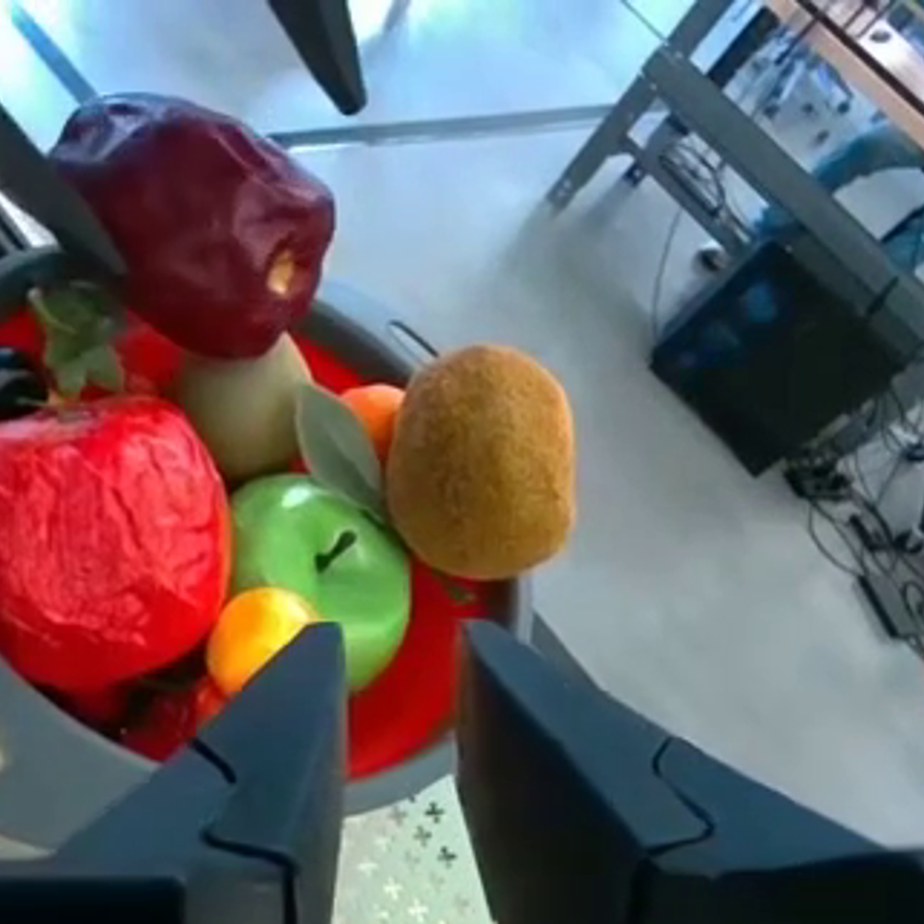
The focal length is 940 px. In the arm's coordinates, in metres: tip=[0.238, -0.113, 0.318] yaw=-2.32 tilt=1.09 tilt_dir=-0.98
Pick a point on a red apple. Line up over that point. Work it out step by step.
Red apple: at (82, 533)
Where the gripper would land: below the picture
Offset right in the picture ≈ -0.031 m
Offset up in the picture ≈ 0.080 m
Picture right, in the arm's axes = (cos(yaw), sin(yaw)) = (cos(-2.32), sin(-2.32)) = (-0.681, -0.732)
Picture up, in the arm's axes = (-sin(yaw), cos(yaw)) = (0.732, -0.681)
Move = offset right × picture right + offset up × picture up = -0.031 × (-0.681, -0.732) + 0.080 × (0.732, -0.681) = (0.080, -0.032) m
Target = tip + move = (0.238, -0.113) + (0.080, -0.032) = (0.318, -0.145) m
Length of the move = √(0.080² + (-0.032)²) = 0.086 m
Already lined up (within 0.02 m)? 0.086 ≥ 0.02, so no
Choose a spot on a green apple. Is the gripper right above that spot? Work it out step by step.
Green apple: at (329, 562)
Where the gripper would land: below the picture
Offset right in the picture ≈ 0.045 m
Offset up in the picture ≈ 0.114 m
Picture right, in the arm's axes = (cos(yaw), sin(yaw)) = (cos(-2.32), sin(-2.32)) = (-0.681, -0.732)
Picture up, in the arm's axes = (-sin(yaw), cos(yaw)) = (0.732, -0.681)
Move = offset right × picture right + offset up × picture up = 0.045 × (-0.681, -0.732) + 0.114 × (0.732, -0.681) = (0.053, -0.111) m
Target = tip + move = (0.238, -0.113) + (0.053, -0.111) = (0.291, -0.224) m
Length of the move = √(0.053² + (-0.111)²) = 0.123 m
Lined up (within 0.02 m)? 0.123 ≥ 0.02, so no
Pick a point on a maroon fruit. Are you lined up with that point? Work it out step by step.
Maroon fruit: at (197, 214)
Where the gripper would land: below the picture
Offset right in the picture ≈ -0.023 m
Offset up in the picture ≈ 0.158 m
Picture right, in the arm's axes = (cos(yaw), sin(yaw)) = (cos(-2.32), sin(-2.32)) = (-0.681, -0.732)
Picture up, in the arm's axes = (-sin(yaw), cos(yaw)) = (0.732, -0.681)
Move = offset right × picture right + offset up × picture up = -0.023 × (-0.681, -0.732) + 0.158 × (0.732, -0.681) = (0.131, -0.091) m
Target = tip + move = (0.238, -0.113) + (0.131, -0.091) = (0.369, -0.204) m
Length of the move = √(0.131² + (-0.091)²) = 0.160 m
Lined up (within 0.02 m)? 0.160 ≥ 0.02, so no
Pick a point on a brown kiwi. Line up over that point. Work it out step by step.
Brown kiwi: at (485, 464)
Where the gripper would land: below the picture
Offset right in the picture ≈ 0.075 m
Offset up in the picture ≈ 0.128 m
Picture right, in the arm's axes = (cos(yaw), sin(yaw)) = (cos(-2.32), sin(-2.32)) = (-0.681, -0.732)
Picture up, in the arm's axes = (-sin(yaw), cos(yaw)) = (0.732, -0.681)
Move = offset right × picture right + offset up × picture up = 0.075 × (-0.681, -0.732) + 0.128 × (0.732, -0.681) = (0.043, -0.142) m
Target = tip + move = (0.238, -0.113) + (0.043, -0.142) = (0.281, -0.255) m
Length of the move = √(0.043² + (-0.142)²) = 0.148 m
Already lined up (within 0.02 m)? 0.148 ≥ 0.02, so no
